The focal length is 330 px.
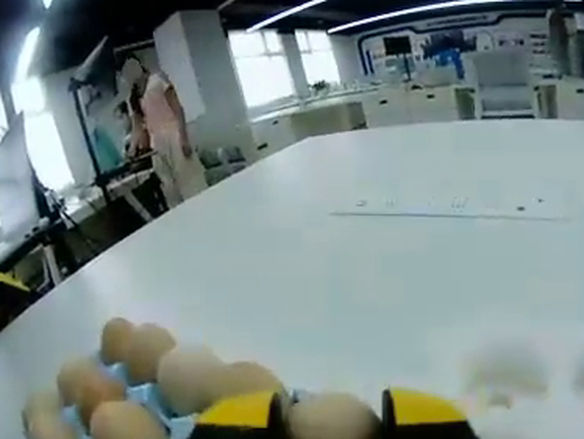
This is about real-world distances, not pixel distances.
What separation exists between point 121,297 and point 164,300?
0.315 ft

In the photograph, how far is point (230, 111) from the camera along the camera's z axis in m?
4.284

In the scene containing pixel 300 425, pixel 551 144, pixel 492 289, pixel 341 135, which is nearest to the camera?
pixel 300 425

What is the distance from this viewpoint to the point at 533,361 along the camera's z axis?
13.7cm

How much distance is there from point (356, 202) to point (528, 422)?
1.175ft

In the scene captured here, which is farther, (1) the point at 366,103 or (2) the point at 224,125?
(2) the point at 224,125

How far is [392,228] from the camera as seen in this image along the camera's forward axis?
34.1cm

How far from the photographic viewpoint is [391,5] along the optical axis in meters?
5.309

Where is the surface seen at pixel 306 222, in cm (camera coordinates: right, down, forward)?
(1.9, 0.4, 42.4)

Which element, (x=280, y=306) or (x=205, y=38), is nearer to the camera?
(x=280, y=306)

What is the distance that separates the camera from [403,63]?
4.926 m

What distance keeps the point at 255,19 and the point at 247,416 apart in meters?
6.241

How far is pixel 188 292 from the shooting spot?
13.48 inches

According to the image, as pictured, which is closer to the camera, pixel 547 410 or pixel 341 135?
pixel 547 410

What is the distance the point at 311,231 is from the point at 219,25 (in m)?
4.755

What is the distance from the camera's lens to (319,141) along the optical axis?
100.2 cm

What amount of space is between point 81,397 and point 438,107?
2557mm

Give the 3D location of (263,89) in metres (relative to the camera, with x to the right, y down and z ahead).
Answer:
(-0.559, -2.319, 5.551)

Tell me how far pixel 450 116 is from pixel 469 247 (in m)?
2.290

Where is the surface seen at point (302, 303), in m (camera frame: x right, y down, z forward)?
(0.008, 0.070, 0.266)

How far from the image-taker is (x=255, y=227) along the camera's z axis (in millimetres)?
464

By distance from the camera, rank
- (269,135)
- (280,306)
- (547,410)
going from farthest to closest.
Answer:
(269,135) → (280,306) → (547,410)

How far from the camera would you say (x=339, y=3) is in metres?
5.316
